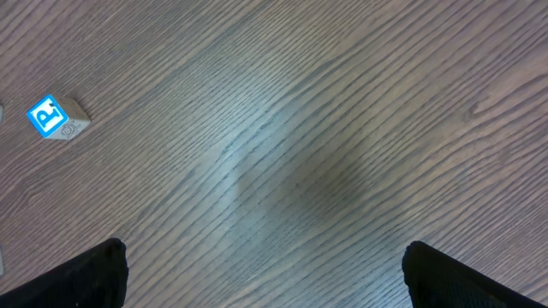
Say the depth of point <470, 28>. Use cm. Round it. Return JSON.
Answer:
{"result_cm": 26}
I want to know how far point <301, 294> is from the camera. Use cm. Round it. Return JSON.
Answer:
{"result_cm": 27}
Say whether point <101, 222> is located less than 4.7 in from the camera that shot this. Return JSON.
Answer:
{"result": false}
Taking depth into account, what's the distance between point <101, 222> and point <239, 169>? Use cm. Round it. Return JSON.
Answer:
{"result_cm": 15}
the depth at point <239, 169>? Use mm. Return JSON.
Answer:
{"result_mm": 270}
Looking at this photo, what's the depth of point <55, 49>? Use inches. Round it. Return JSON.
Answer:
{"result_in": 11}
